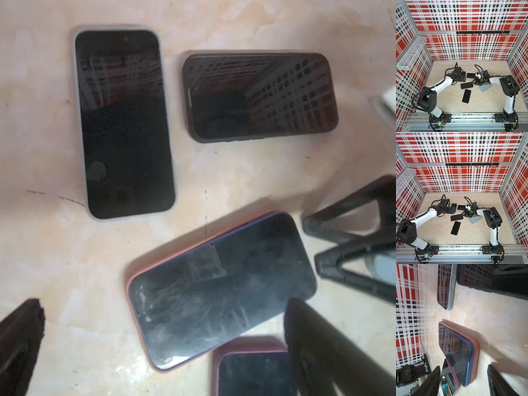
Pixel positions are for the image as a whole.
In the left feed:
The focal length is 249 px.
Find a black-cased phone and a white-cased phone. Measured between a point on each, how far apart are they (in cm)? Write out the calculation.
Black-cased phone: pixel (259, 95), depth ~ 22.6 cm
White-cased phone: pixel (124, 123), depth ~ 20.2 cm
Offset in the image plane ~ 12.3 cm
Depth offset = 22.6 - 20.2 = 2.4 cm
Distance = sqrt(offset in the image plane**2 + depth offset**2) = sqrt(12.3**2 + 2.4**2) = 12.5 cm
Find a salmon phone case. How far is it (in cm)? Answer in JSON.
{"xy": [130, 295], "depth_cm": 19.4}
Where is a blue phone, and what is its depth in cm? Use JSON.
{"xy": [221, 290], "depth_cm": 20.3}
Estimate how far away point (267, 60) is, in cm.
23.0
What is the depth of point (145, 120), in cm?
20.5
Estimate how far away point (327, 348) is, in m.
0.071
